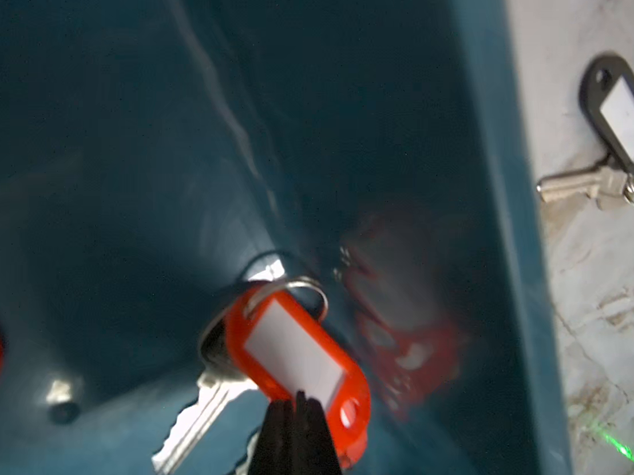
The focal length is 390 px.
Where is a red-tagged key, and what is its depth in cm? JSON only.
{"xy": [281, 348], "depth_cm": 9.8}
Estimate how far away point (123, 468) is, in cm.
10.3
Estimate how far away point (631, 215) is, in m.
0.16
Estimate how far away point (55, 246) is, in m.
0.08
